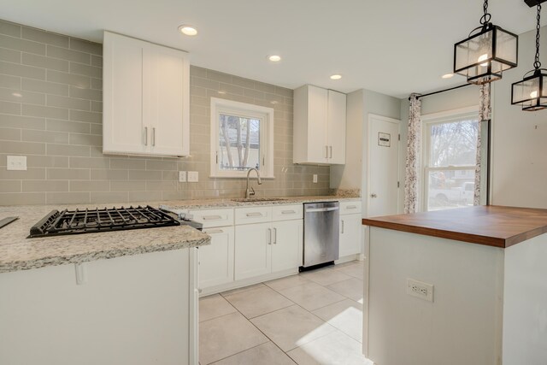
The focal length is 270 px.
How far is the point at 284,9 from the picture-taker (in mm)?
2145

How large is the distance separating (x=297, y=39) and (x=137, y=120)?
171cm

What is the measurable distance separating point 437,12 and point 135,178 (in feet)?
10.2

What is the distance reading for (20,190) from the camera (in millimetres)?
2324

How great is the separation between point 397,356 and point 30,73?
3.50 metres

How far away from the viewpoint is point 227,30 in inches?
95.7

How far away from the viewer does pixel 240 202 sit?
9.78 ft

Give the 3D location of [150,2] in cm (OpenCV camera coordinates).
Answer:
(-92, -135, 204)

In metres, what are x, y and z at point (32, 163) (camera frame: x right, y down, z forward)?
(-2.12, -0.16, 2.38)

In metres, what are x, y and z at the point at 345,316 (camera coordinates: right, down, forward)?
(0.62, 1.15, 2.33)

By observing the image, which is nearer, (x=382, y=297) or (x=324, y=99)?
(x=382, y=297)

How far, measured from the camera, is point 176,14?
220 cm

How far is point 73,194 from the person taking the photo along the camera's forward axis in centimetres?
253

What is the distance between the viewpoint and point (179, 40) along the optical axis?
8.52ft

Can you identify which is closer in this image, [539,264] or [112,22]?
[539,264]

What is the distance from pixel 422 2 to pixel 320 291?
8.86 feet

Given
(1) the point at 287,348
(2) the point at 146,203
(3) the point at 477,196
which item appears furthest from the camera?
(3) the point at 477,196

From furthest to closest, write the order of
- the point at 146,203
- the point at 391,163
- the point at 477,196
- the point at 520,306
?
1. the point at 391,163
2. the point at 477,196
3. the point at 146,203
4. the point at 520,306

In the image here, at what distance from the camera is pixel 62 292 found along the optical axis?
2.92 ft

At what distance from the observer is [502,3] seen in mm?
2039

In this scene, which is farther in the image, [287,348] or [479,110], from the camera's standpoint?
[479,110]

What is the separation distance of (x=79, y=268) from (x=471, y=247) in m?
1.58

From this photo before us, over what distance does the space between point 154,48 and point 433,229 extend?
280cm
